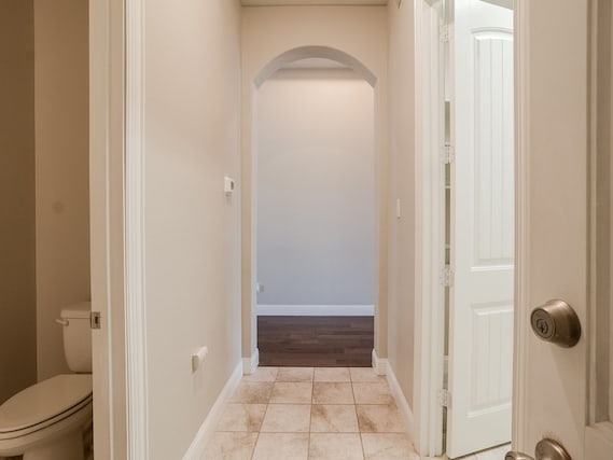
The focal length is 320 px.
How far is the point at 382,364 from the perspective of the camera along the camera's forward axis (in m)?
2.57

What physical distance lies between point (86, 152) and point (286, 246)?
2519 mm

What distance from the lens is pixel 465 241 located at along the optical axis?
1537 millimetres

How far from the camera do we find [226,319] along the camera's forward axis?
218cm

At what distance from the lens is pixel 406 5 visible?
1.92 metres

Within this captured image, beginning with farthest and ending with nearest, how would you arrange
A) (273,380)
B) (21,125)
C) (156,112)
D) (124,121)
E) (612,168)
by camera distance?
(273,380)
(21,125)
(156,112)
(124,121)
(612,168)

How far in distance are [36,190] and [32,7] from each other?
111cm

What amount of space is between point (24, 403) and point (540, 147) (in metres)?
2.02

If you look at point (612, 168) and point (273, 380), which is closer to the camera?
point (612, 168)

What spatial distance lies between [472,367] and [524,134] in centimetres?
137

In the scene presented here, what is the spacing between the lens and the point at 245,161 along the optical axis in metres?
2.56

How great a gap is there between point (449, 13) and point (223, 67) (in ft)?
4.43

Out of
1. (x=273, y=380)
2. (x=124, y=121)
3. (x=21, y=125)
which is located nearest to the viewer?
(x=124, y=121)

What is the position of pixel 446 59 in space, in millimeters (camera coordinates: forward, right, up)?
(1602, 702, 852)

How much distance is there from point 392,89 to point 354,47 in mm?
530

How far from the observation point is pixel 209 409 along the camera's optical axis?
1.85 metres

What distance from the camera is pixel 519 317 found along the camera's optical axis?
588 mm

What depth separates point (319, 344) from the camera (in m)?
3.24

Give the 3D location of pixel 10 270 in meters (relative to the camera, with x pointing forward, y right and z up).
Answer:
(1.85, -1.69, -0.23)

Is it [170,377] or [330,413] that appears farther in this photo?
[330,413]

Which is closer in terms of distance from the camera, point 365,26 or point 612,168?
point 612,168

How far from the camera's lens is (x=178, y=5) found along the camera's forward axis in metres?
1.45

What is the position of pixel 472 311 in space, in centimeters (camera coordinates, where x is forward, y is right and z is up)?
(156, 81, -40)
